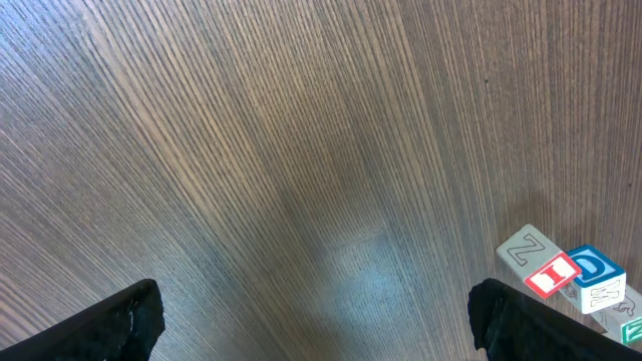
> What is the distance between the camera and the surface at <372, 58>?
Approximately 16.0 cm.
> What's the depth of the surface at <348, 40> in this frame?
I'd say 15.4 cm.
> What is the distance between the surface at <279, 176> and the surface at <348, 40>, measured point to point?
Looks like 7.9 cm.
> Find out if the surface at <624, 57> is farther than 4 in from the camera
yes
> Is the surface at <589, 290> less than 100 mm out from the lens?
no
